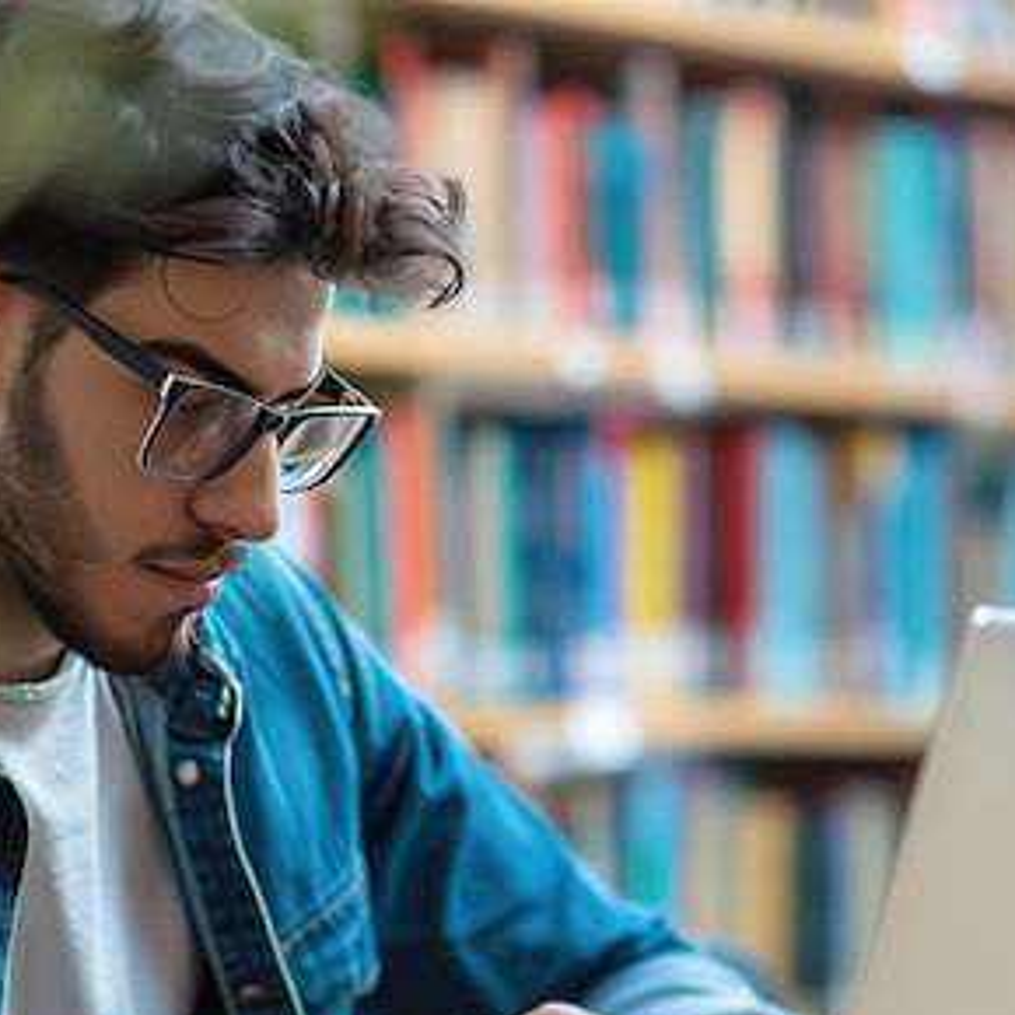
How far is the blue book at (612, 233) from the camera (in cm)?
307.6
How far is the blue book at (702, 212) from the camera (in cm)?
317.6
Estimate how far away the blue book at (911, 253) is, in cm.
339.1
